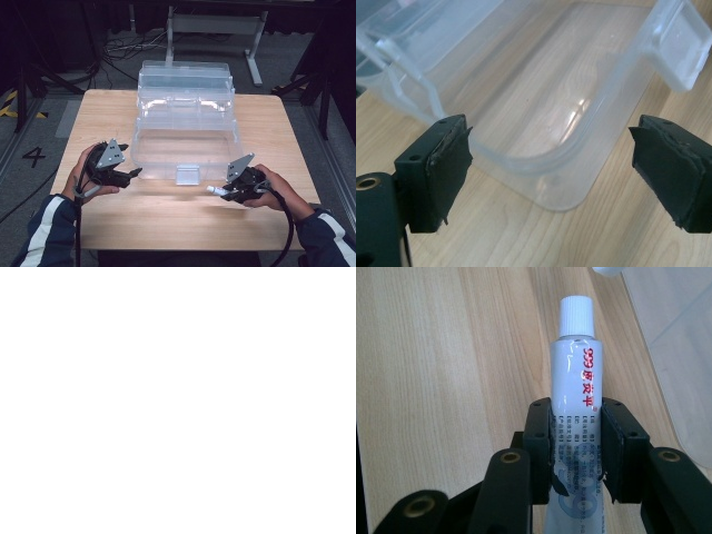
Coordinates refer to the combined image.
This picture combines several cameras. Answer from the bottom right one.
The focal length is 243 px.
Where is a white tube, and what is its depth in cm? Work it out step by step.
Pixel: (575, 395)
Opposite edges: (552, 414), (599, 414)
Span in pixels = 599 − 552 = 47 px
Actual span ≈ 1.8 cm
Distance from the camera = focal length × actual span ÷ span in pixels = 243 × 1.8 ÷ 47 = 9.3 cm
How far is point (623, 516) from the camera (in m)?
0.151
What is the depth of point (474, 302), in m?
0.172
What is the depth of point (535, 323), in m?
0.171
